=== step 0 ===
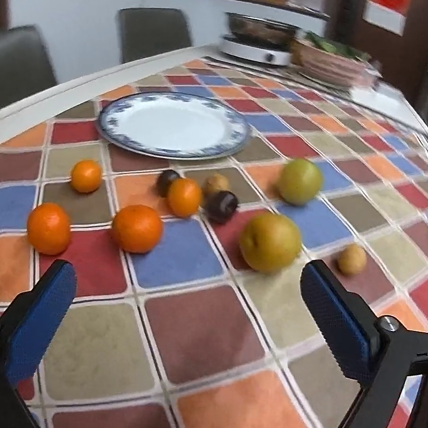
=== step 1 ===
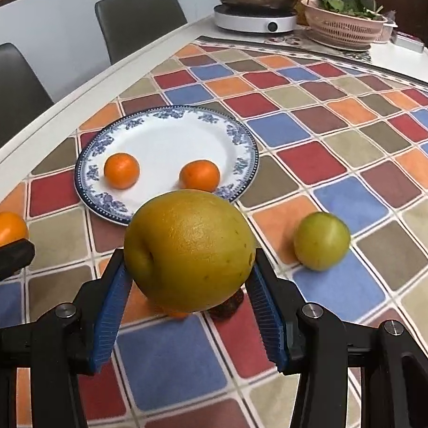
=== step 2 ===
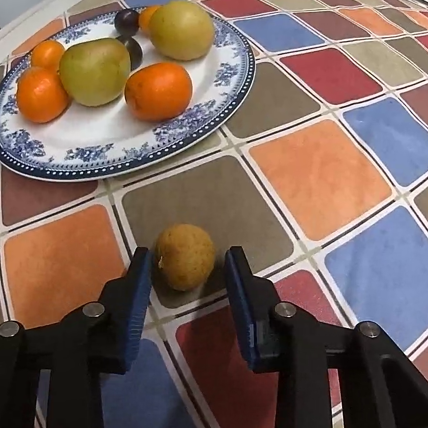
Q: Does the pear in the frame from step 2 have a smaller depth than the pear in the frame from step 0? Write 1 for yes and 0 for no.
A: 1
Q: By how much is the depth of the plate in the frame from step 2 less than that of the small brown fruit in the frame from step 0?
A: 59 mm
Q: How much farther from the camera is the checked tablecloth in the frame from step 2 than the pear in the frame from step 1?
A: 63 mm
